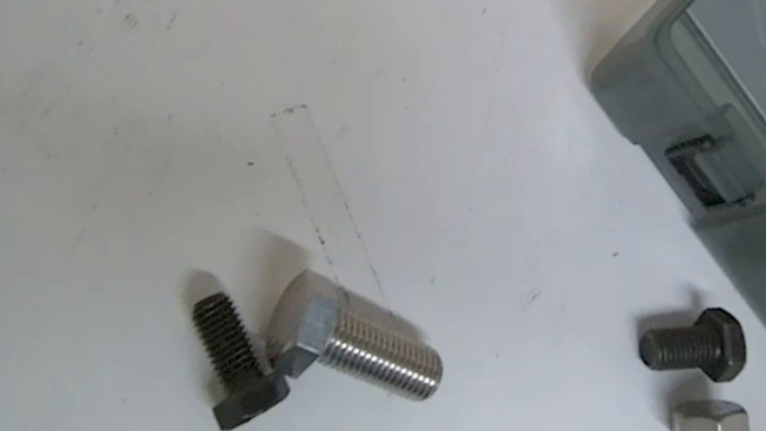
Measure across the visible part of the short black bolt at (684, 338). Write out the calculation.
True span ≈ 3.6 cm
Endpoints: (645, 331), (745, 350)
Apparent span = √((745 − 645)² + (350 − 331)²) = 102 px
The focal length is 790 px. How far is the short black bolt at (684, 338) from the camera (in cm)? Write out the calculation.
Distance from the camera = focal length × true span / apparent span = 790 × 3.6 / 102 = 27.9 cm
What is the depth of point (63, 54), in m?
0.217
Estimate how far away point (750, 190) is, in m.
0.270
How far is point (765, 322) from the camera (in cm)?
31.0
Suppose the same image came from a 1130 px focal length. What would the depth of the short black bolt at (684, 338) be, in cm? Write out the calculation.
Distance from the camera = focal length × true span / apparent span = 1130 × 3.6 / 102 = 39.9 cm
